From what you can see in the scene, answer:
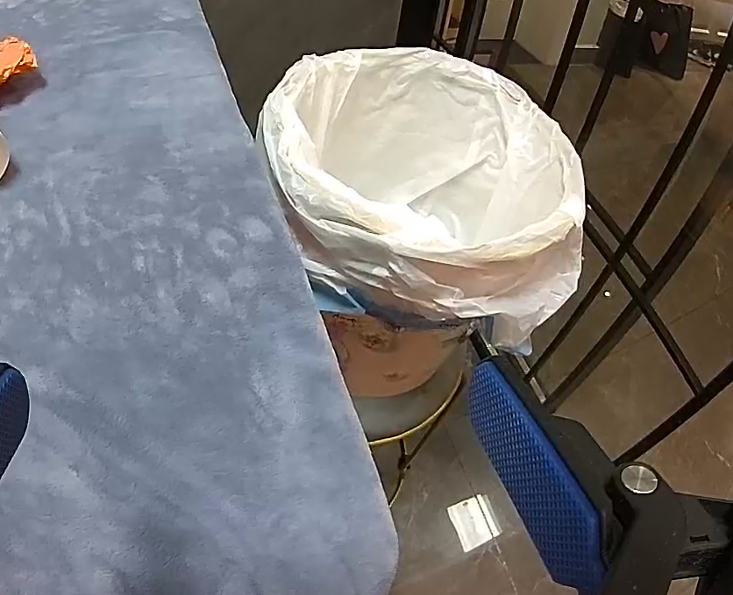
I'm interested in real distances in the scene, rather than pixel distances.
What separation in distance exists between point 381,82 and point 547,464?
0.453 meters

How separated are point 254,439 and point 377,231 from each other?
0.153 metres

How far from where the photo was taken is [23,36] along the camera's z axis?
1.325 feet

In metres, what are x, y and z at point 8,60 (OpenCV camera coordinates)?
(-0.276, -0.181, 0.328)

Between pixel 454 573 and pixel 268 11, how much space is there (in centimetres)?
110.9

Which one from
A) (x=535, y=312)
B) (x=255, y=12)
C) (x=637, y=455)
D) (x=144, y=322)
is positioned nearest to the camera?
(x=144, y=322)

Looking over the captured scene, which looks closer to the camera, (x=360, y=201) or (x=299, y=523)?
(x=299, y=523)

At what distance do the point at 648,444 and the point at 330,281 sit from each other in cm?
62.7

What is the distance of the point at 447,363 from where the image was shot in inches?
23.43

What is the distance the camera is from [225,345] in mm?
264

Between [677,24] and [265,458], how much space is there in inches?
26.79

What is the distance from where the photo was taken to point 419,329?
0.423 m

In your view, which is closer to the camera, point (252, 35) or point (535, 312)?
point (535, 312)

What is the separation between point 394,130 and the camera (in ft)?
1.726

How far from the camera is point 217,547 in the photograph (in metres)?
0.206

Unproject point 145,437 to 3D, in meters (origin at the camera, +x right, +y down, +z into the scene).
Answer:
(-0.096, 0.066, 0.226)

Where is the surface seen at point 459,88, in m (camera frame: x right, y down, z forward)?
(0.094, -0.192, 0.485)

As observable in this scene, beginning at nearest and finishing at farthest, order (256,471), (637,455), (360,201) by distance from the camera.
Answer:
(256,471)
(360,201)
(637,455)

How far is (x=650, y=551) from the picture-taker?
0.210 ft

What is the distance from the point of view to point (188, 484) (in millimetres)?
219

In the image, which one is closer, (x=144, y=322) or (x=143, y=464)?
(x=143, y=464)

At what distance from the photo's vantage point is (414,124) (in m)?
0.522

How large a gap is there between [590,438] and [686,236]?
70.8 cm
